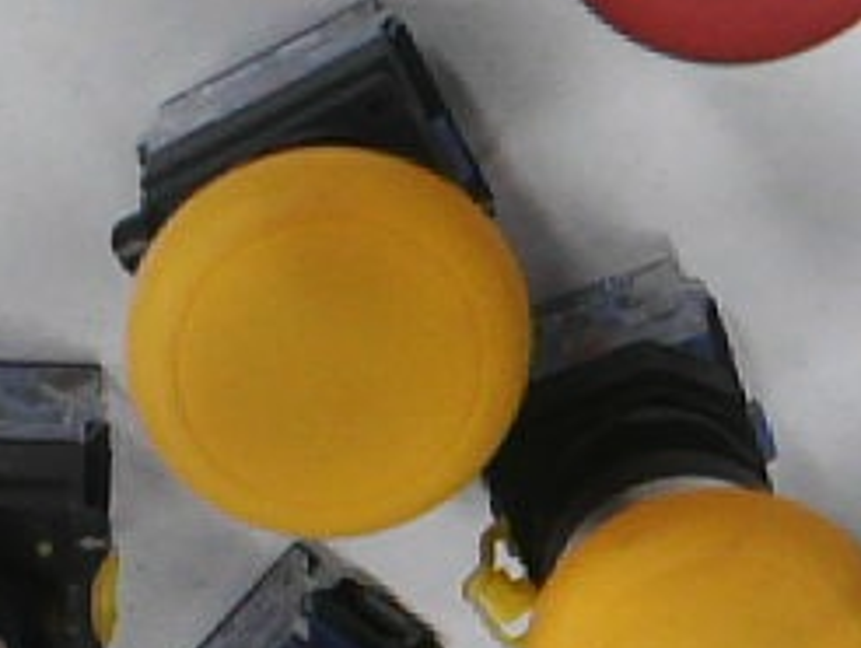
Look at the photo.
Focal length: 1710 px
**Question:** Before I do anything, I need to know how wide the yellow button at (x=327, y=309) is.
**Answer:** 3.7 centimetres

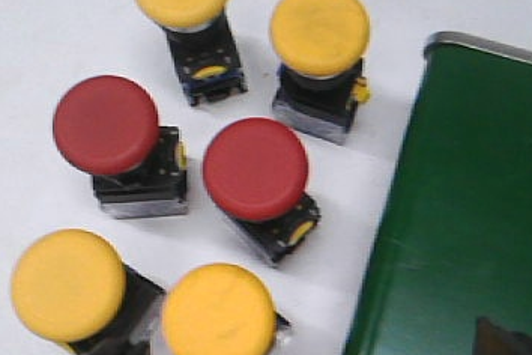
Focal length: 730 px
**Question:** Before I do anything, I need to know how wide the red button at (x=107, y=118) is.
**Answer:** 3.8 centimetres

